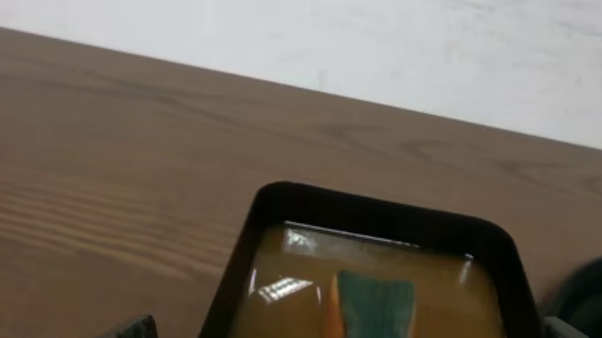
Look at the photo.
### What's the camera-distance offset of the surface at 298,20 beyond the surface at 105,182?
about 16.4 cm

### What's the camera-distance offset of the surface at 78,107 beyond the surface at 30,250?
about 16.7 cm

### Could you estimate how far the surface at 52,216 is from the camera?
about 35.6 cm

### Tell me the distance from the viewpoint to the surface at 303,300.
about 31.1 cm

